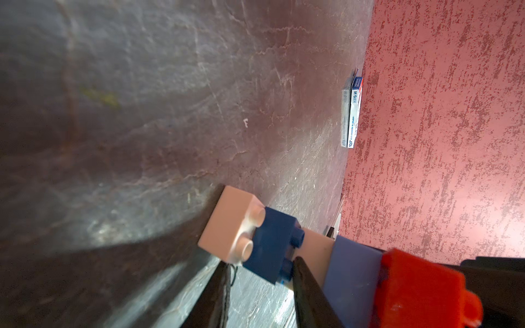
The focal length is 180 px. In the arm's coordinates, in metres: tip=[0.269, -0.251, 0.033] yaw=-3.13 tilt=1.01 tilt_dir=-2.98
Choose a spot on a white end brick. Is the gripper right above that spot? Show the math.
White end brick: pixel (227, 227)
Going straight down, the gripper lands at: (260, 267)
Offset right in the picture ≈ -0.008 m
Offset up in the picture ≈ 0.022 m
Picture right, in the arm's axes = (cos(yaw), sin(yaw)) = (cos(-3.13), sin(-3.13)) = (-1.000, -0.012)
Picture up, in the arm's axes = (-sin(yaw), cos(yaw)) = (0.012, -1.000)
Move = offset right * picture right + offset up * picture up = -0.008 * (-1.000, -0.012) + 0.022 * (0.012, -1.000) = (0.008, -0.022) m
Target = tip + move = (0.269, -0.251) + (0.008, -0.022) = (0.277, -0.273) m
Length of the move = sqrt(0.008^2 + (-0.022)^2) = 0.023 m
Lined up (within 0.02 m)? 0.023 >= 0.02, so no
